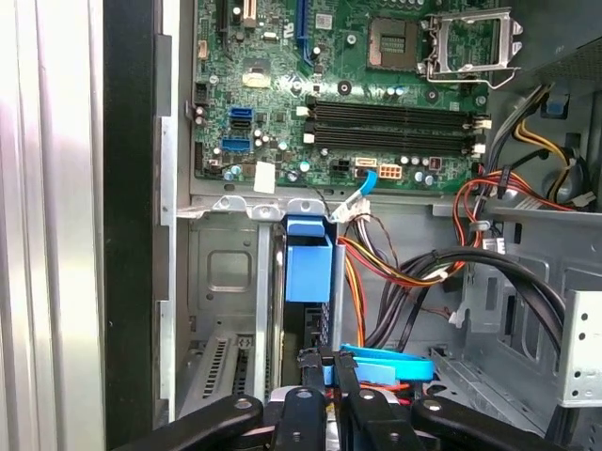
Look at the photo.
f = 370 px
Distance of the spot at pixel (x=467, y=112) from the lens in centimetres? No need to be exact. Tell me briefly.
=> About 31 cm from the camera.
Distance of the disk seen at (x=308, y=268) from the lens in centimetres? No need to be exact. Tell me briefly.
=> About 17 cm from the camera.
Distance of the spot at pixel (x=226, y=206) from the lens in centimetres? No need to be exact. Tell me briefly.
=> About 17 cm from the camera.
Distance of the spot at pixel (x=525, y=85) from the lens in centimetres? No need to be exact. Tell me briefly.
=> About 31 cm from the camera.
Distance of the spot at pixel (x=50, y=183) from the lens in centimetres? No need to be exact. Tell me briefly.
=> About 31 cm from the camera.
